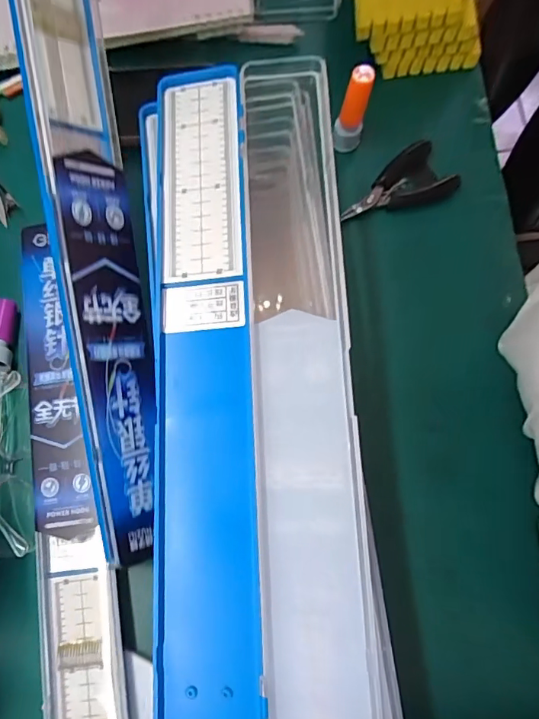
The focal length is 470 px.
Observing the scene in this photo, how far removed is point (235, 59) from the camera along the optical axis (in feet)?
1.712

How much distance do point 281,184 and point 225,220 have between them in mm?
126

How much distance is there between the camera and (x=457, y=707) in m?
0.310

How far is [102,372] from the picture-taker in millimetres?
292

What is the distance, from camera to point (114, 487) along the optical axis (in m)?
0.281

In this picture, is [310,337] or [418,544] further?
[418,544]

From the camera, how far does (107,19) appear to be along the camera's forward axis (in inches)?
19.19

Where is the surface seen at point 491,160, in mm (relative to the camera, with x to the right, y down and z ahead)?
(168, -144, 477)

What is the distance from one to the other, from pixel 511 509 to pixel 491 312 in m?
0.162

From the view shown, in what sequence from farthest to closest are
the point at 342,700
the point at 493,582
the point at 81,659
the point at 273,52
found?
1. the point at 273,52
2. the point at 493,582
3. the point at 81,659
4. the point at 342,700

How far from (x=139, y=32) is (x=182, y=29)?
39 millimetres

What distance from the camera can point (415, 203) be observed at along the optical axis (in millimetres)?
461

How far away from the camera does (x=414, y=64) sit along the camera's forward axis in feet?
1.667

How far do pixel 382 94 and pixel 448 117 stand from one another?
0.061 metres

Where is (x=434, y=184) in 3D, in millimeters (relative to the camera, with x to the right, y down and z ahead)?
(122, -125, 461)

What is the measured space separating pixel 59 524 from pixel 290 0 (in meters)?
0.517

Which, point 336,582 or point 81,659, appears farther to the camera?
point 81,659

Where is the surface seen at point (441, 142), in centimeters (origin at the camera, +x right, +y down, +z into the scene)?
(13.0, -16.2, 48.2)

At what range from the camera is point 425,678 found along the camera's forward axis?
0.325 metres

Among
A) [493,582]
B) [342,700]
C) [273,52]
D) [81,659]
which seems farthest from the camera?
[273,52]

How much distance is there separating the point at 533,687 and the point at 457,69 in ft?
1.659

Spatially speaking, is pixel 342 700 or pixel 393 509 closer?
pixel 342 700

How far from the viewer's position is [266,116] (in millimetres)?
387
